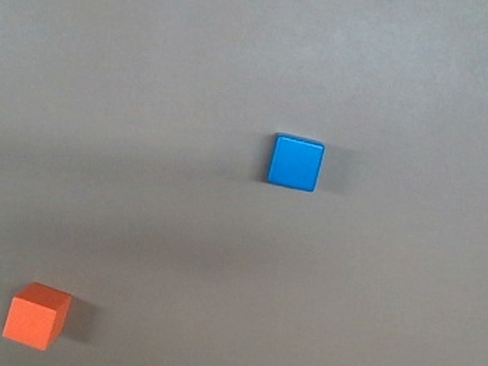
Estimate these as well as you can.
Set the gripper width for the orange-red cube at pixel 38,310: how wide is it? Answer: ~6.1 centimeters.
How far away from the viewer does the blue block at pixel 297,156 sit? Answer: ~57.3 centimeters.
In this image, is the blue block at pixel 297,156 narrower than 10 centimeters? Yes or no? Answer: Yes.
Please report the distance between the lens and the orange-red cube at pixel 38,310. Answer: ~60.4 centimeters.
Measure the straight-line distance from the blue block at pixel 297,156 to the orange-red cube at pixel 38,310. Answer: ~32.7 centimeters.
